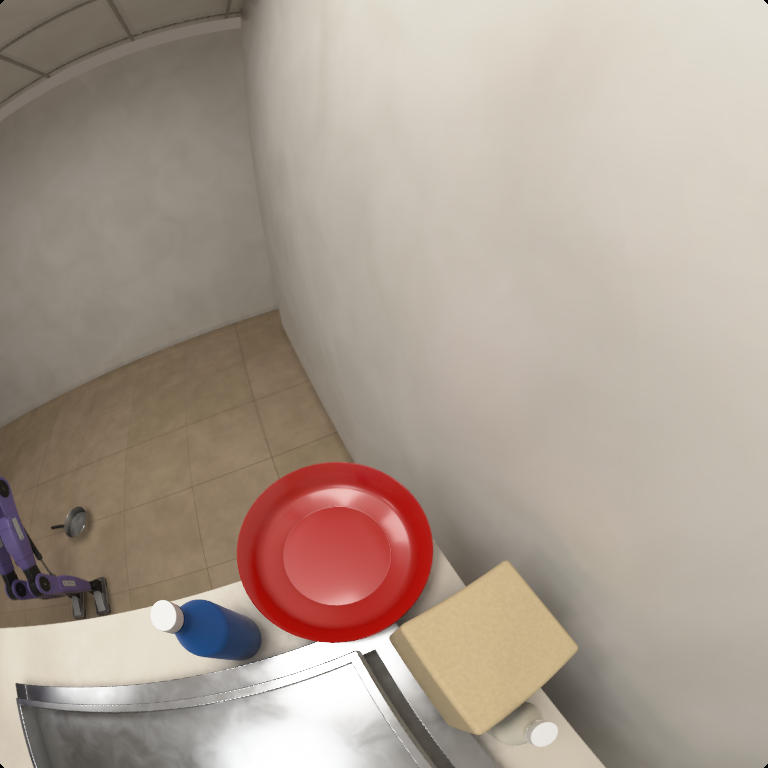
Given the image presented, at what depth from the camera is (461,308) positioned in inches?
17.59

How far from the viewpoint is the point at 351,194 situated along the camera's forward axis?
24.67 inches

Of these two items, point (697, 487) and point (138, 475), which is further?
point (138, 475)

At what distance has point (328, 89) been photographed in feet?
1.703

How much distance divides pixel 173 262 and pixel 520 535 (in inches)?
112.99

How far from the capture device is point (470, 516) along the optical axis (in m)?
0.637

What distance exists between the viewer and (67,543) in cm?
112.2

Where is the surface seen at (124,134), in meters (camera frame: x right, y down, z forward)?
(-1.888, -1.815, 1.314)

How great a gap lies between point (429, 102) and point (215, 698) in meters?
0.858

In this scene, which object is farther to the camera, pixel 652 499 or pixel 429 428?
pixel 429 428

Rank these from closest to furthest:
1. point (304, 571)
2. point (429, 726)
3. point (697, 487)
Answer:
point (697, 487), point (429, 726), point (304, 571)

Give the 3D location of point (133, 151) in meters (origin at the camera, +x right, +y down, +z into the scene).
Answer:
(-1.841, -1.709, 1.442)

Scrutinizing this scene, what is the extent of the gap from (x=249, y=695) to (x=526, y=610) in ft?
1.277

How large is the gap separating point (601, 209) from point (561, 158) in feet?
0.202

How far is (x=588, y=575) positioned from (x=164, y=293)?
3071 millimetres

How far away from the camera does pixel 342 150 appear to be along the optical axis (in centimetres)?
58.3

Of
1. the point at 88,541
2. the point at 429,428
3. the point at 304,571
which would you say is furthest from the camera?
the point at 88,541

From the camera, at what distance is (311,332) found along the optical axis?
5.050 feet

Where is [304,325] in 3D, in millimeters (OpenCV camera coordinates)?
(-418, -308, 1659)

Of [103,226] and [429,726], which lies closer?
[429,726]

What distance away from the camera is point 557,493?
0.375 metres

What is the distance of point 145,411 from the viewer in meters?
1.950

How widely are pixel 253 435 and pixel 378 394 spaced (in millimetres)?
1198
